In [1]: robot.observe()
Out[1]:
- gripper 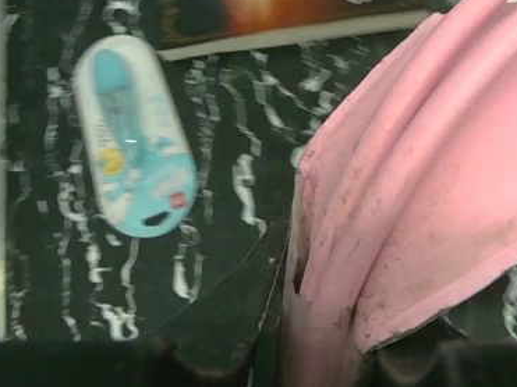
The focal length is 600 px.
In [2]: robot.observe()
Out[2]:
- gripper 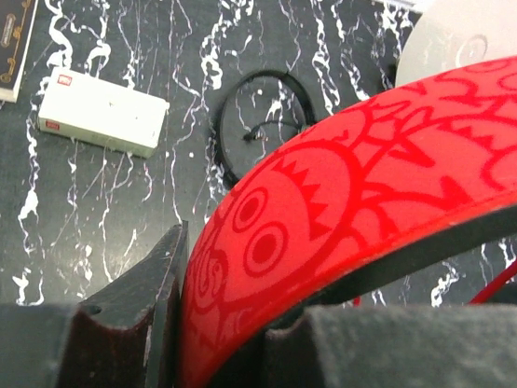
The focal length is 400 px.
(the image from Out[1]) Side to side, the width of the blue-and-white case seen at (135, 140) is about 8 centimetres.
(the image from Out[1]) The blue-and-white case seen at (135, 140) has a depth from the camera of 47 centimetres.
